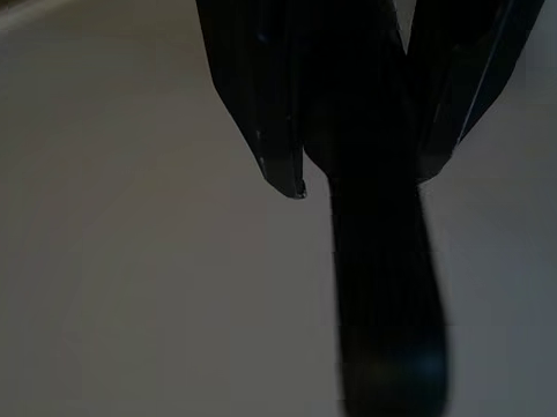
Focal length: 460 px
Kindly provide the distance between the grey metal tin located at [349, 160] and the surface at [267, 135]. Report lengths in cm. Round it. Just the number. no grey metal tin in view
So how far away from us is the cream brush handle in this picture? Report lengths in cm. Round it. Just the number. cream brush handle not visible
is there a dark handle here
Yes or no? yes
